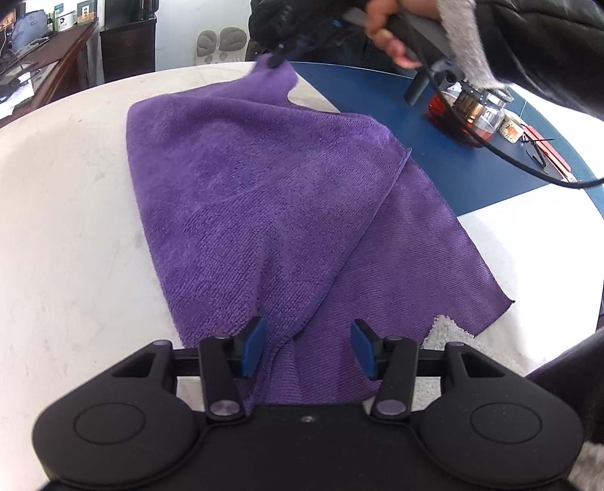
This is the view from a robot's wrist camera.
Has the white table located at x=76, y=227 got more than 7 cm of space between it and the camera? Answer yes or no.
yes
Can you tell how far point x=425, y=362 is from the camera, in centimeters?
9.0 cm
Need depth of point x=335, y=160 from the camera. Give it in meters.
0.229 m
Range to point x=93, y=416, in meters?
0.045 m
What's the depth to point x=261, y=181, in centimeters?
19.4 cm
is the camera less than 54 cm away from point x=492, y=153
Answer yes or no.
yes
